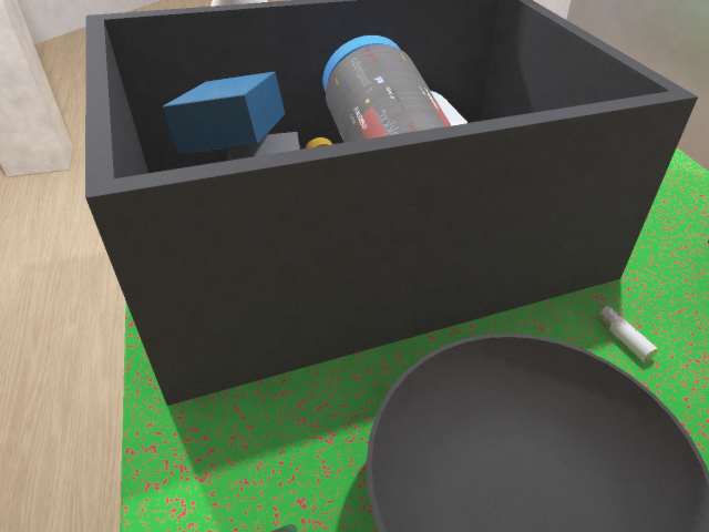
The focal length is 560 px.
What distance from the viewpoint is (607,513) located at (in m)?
0.323

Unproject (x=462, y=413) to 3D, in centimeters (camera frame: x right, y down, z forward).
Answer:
(7.1, 9.7, 36.7)

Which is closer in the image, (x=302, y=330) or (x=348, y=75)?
(x=302, y=330)

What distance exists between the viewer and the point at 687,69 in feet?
2.675

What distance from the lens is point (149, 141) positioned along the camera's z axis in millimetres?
528

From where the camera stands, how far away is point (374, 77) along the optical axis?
421mm

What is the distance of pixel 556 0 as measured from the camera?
251.2 cm

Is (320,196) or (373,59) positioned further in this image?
(373,59)

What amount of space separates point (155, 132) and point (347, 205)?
0.275m

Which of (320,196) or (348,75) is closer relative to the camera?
(320,196)

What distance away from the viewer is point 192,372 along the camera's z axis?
14.88 inches

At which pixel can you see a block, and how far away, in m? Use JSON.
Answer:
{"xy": [225, 113], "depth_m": 0.363}

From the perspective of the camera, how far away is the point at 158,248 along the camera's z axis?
308 millimetres

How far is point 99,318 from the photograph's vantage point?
131.6 centimetres

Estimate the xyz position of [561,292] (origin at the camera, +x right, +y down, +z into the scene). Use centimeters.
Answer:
(17.4, 2.2, 46.2)

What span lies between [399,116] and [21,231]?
4.807 feet

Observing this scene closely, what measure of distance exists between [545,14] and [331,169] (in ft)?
0.990

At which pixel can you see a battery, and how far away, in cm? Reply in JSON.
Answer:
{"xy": [627, 334], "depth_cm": 41.6}

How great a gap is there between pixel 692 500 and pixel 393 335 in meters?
0.215
